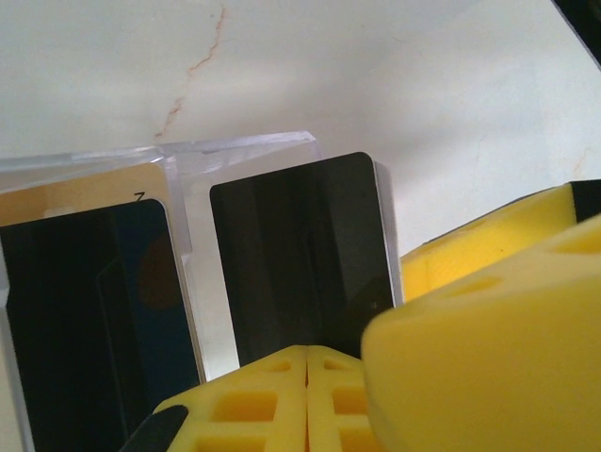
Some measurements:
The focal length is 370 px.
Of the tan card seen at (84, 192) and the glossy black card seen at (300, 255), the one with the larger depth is the tan card.
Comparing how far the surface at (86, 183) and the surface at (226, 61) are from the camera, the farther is the surface at (226, 61).
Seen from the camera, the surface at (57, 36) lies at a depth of 117 mm.
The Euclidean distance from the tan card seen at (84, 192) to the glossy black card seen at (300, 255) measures 73 mm.
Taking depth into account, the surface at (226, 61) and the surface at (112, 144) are 55 mm apart.
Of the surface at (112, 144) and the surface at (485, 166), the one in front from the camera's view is the surface at (112, 144).
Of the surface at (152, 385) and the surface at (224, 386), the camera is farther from the surface at (152, 385).
